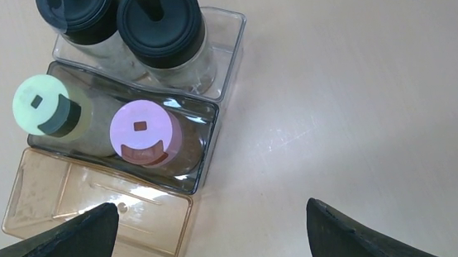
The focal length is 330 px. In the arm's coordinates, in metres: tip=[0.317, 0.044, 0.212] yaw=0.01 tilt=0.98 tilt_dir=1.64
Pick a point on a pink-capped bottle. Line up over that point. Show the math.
Pink-capped bottle: pixel (145, 131)
Where the gripper would land: (236, 204)
Error right in the image ≈ -0.056 m
Error up in the image ≈ 0.054 m
Image right, in the arm's axes = (cos(yaw), sin(yaw)) = (cos(0.01), sin(0.01)) = (1.000, 0.010)
Image up, in the arm's axes = (-sin(yaw), cos(yaw)) = (-0.010, 1.000)
Move = error right × image right + error up × image up = -0.056 × (1.000, 0.010) + 0.054 × (-0.010, 1.000) = (-0.057, 0.053) m
Target = tip + move = (0.317, 0.044) + (-0.057, 0.053) = (0.260, 0.097) m
Distance to move = √((-0.057)² + 0.053²) = 0.078 m
Lined up to begin with (within 0.02 m)? 0.078 ≥ 0.02, so no
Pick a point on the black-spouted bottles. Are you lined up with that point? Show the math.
Black-spouted bottles: pixel (159, 20)
Where the gripper would land: (236, 204)
Error right in the image ≈ -0.045 m
Error up in the image ≈ 0.132 m
Image right, in the arm's axes = (cos(yaw), sin(yaw)) = (cos(0.01), sin(0.01)) = (1.000, 0.010)
Image up, in the arm's axes = (-sin(yaw), cos(yaw)) = (-0.010, 1.000)
Move = error right × image right + error up × image up = -0.045 × (1.000, 0.010) + 0.132 × (-0.010, 1.000) = (-0.046, 0.132) m
Target = tip + move = (0.317, 0.044) + (-0.046, 0.132) = (0.271, 0.176) m
Distance to move = √((-0.046)² + 0.132²) = 0.140 m
Lined up (within 0.02 m)? 0.140 ≥ 0.02, so no
